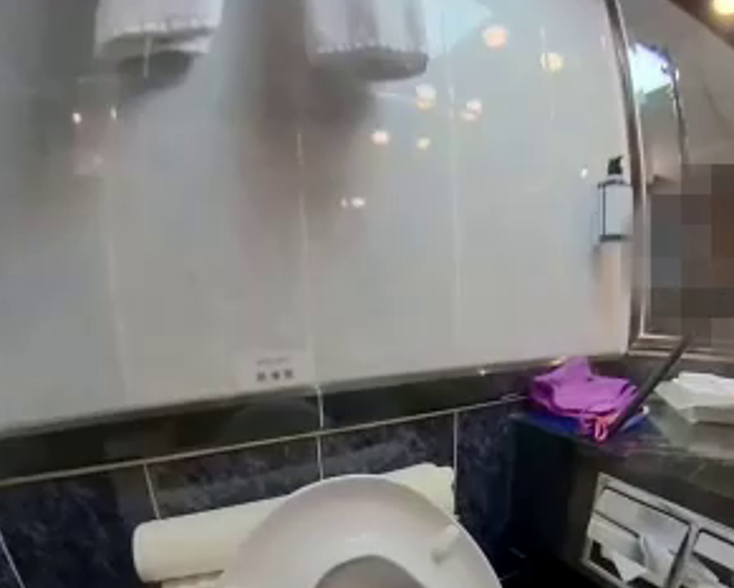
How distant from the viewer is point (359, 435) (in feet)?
1.687

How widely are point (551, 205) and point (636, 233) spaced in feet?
0.941

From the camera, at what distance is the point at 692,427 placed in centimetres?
49.8

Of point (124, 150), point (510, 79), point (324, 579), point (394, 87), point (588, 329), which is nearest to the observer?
point (324, 579)

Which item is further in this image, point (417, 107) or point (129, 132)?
point (417, 107)

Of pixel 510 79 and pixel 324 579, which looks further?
pixel 510 79

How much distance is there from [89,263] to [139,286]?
6.6cm

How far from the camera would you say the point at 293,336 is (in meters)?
0.487

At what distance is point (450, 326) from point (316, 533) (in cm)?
37.0

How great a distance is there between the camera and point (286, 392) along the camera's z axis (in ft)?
1.565

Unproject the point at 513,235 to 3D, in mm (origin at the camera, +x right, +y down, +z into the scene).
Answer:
(239, -103, 627)

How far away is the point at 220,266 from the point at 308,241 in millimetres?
114

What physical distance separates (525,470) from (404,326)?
34.7cm

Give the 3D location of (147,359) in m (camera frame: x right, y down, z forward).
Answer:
(-0.262, 0.067, 0.419)

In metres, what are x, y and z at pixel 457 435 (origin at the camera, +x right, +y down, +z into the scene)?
(0.150, 0.225, 0.580)

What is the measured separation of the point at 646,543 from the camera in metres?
0.358

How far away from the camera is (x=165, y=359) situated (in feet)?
1.401

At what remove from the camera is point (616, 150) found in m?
0.749

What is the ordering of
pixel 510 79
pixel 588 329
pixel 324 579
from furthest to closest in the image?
pixel 588 329, pixel 510 79, pixel 324 579

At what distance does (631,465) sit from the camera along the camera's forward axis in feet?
1.337

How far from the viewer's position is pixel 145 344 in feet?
1.375

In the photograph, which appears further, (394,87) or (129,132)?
(394,87)

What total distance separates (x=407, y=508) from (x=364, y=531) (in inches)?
1.89
